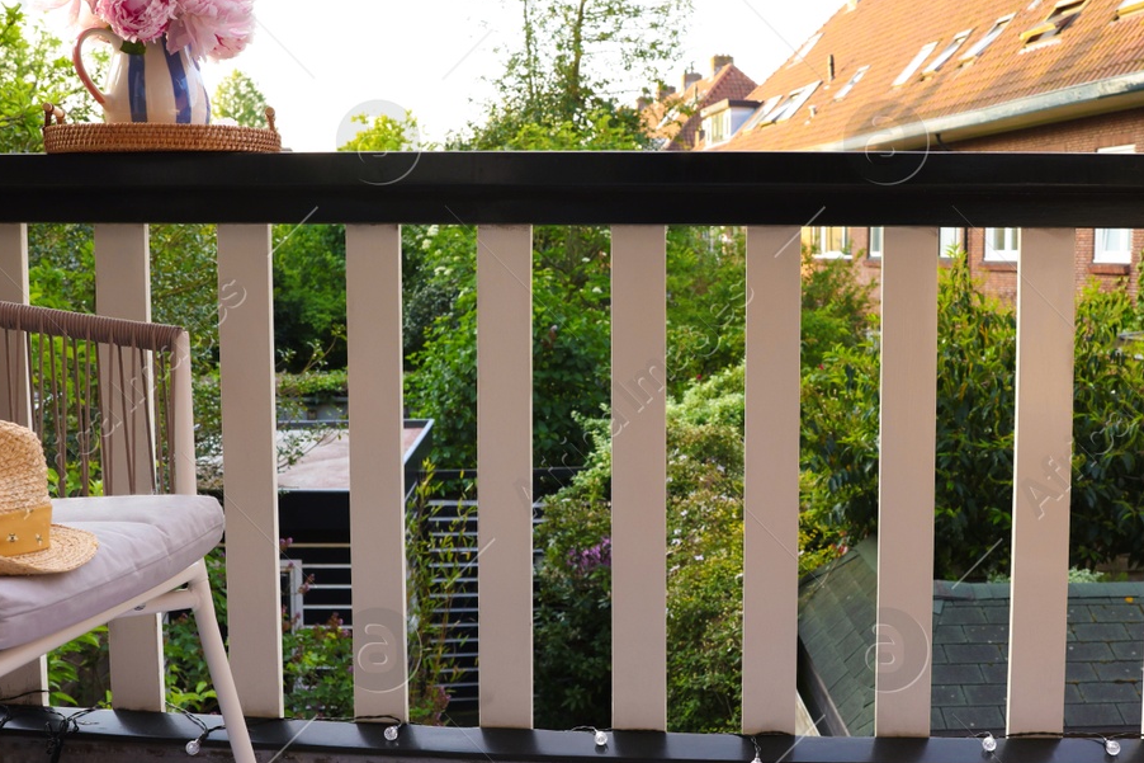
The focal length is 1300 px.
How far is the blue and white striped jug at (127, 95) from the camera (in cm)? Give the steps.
Endpoints: (76, 73), (200, 73)
Actual size: about 17.7 cm
Size in pixels = 200 - 76 = 124 px
Depth = focal length * actual size / size in pixels = 1300 * 17.7 / 124 = 185.6 cm
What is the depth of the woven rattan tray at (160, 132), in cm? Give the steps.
Endpoints: (41, 129), (275, 129)
Actual size: about 32.6 cm
Size in pixels = 275 - 41 = 234 px
Depth = focal length * actual size / size in pixels = 1300 * 32.6 / 234 = 181.1 cm
